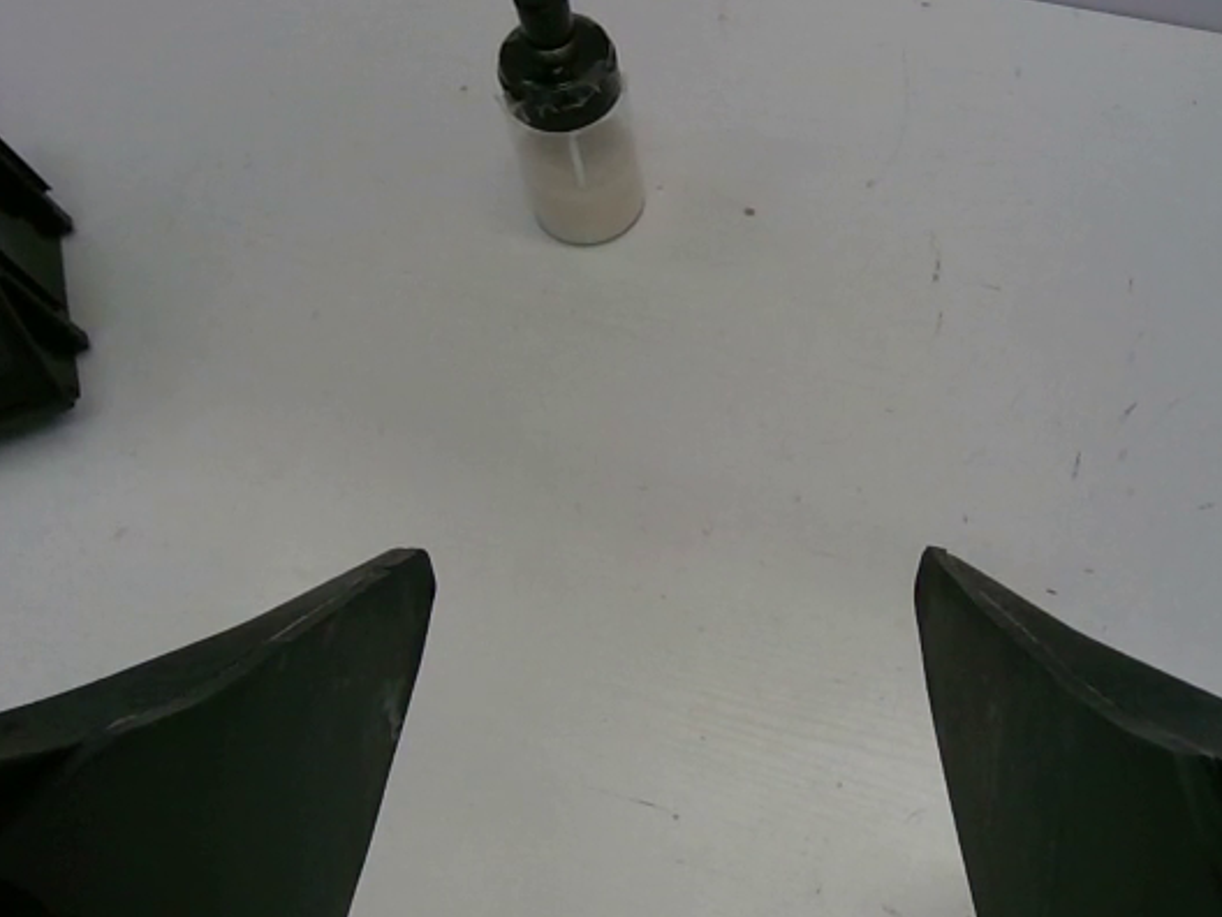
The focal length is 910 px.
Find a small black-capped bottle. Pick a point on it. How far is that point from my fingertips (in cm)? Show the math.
Where the fingertips would meet: at (670, 571), depth ≈ 14.9 cm
Small black-capped bottle: at (561, 79), depth ≈ 42.4 cm
Forward = object depth - fingertip depth = 42.4 - 14.9 = 27.5 cm
Right of the fingertips ≈ -6.3 cm
Down from the fingertips ≈ -20.0 cm
Distance = sqrt(forward^2 + right^2 + down^2) = sqrt(27.5^2 + (-6.3)^2 + (-20.0)^2) = 34.6 cm
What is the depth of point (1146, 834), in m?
0.073
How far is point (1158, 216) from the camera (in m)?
0.514
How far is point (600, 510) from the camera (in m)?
0.453
